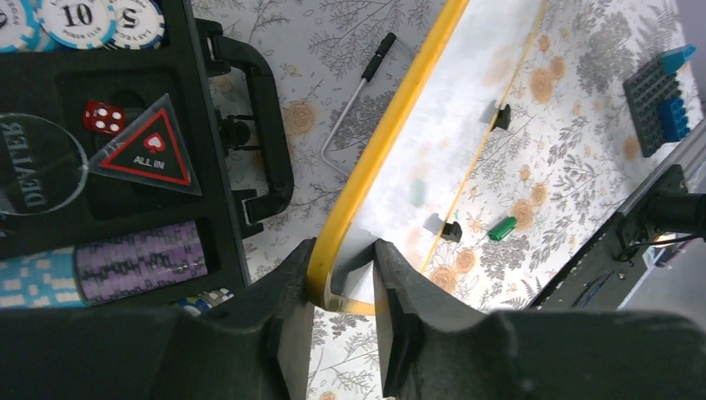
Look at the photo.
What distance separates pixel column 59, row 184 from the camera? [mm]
209 mm.
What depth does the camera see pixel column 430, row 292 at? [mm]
89 mm.
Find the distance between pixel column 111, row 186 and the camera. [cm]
23.1 cm.
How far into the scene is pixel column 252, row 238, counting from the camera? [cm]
31.5 cm.
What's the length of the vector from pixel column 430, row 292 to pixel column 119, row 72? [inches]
9.6 in.
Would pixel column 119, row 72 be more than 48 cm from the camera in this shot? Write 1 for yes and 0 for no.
0
